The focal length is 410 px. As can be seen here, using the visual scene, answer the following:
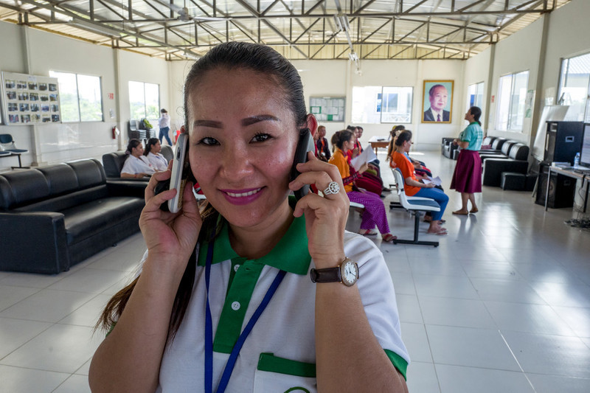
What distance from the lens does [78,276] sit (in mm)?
3762

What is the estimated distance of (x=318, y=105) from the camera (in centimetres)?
1753

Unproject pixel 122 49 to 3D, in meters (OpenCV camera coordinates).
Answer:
(-6.04, -5.16, 14.33)

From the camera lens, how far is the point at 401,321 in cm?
302

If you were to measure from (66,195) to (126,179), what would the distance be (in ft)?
3.25

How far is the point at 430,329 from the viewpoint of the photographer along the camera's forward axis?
292 cm

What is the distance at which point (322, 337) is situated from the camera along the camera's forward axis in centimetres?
85

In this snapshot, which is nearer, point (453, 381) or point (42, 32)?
point (453, 381)

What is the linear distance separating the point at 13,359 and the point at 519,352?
3.15 meters

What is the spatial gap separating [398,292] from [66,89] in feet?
39.5

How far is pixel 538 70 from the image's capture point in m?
9.12

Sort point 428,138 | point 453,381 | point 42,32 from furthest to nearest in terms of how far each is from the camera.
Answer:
point 428,138, point 42,32, point 453,381

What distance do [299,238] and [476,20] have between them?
13082 millimetres

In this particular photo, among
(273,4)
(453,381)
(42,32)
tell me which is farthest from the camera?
(42,32)

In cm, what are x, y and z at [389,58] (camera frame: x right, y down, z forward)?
(391, -569, 1691)

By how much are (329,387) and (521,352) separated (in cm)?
236

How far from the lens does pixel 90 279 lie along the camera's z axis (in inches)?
146

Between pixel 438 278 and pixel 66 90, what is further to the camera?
pixel 66 90

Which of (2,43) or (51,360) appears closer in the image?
(51,360)

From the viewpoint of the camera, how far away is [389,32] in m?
15.0

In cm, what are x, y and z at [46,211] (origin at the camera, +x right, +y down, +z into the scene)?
(-259, 15, 427)

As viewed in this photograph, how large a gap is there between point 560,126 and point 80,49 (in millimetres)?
12796

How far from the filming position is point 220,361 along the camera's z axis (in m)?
0.93
